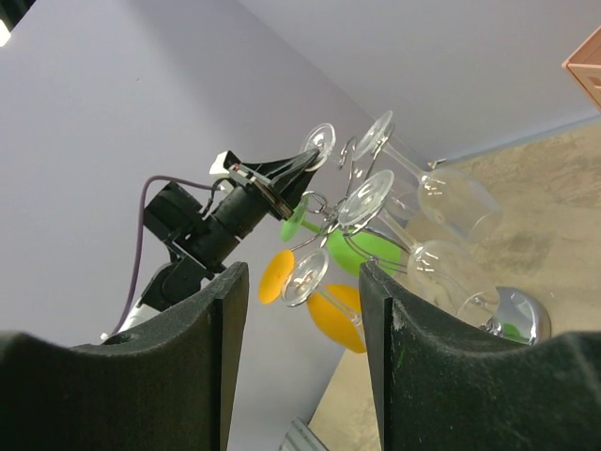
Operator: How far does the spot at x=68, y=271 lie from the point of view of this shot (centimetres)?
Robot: 71.9 centimetres
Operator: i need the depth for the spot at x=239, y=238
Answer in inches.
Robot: 19.6 inches
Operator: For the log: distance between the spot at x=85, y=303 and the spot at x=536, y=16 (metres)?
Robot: 0.936 metres
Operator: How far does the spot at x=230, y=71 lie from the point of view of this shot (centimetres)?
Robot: 83.3 centimetres
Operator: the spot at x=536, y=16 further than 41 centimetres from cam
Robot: Yes
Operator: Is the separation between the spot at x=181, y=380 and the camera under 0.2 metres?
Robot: Yes
